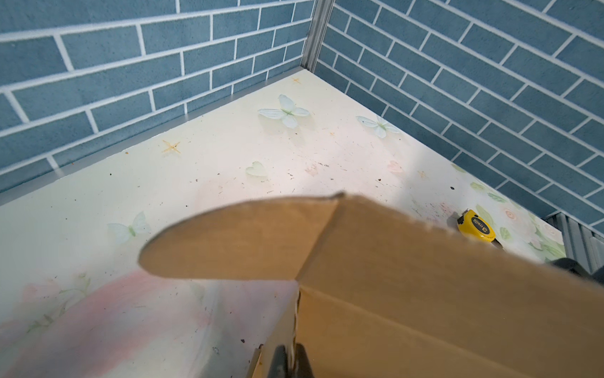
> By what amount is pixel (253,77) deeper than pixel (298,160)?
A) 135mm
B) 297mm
A) 135mm
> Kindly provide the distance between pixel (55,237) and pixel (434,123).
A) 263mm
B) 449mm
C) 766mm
C) 766mm
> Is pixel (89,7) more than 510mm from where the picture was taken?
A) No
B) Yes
A) No
